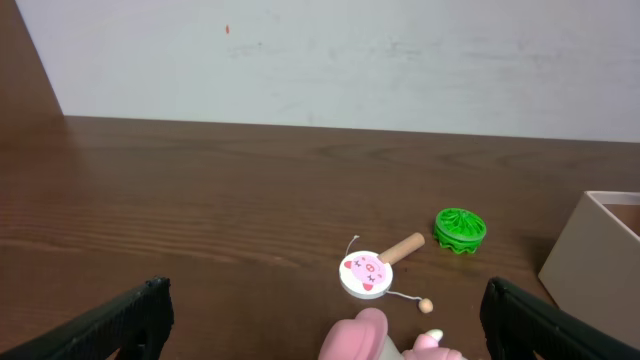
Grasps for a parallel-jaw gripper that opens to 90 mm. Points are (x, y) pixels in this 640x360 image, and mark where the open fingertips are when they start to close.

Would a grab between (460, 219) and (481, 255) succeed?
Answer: Yes

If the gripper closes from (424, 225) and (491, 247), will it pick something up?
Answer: Yes

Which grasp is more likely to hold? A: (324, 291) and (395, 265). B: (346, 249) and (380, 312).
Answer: B

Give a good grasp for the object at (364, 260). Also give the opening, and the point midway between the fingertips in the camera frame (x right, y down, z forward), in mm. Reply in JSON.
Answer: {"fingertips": [[374, 242], [410, 288]], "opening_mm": 66, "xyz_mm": [67, 82, 323]}

